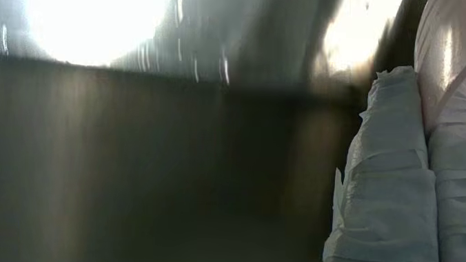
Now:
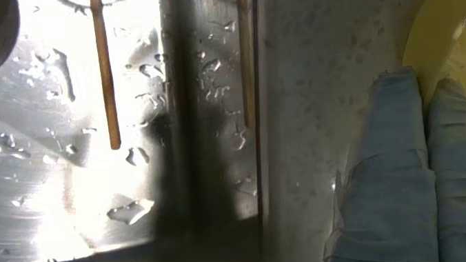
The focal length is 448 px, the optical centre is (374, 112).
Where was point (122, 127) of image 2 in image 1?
out of view
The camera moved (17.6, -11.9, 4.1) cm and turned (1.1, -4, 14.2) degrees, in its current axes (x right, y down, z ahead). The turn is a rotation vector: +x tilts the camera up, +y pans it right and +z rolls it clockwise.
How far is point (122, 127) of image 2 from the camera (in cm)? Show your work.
Same point in image 1: out of view, so can't triangulate
Estimated depth ≈ 32.5 cm
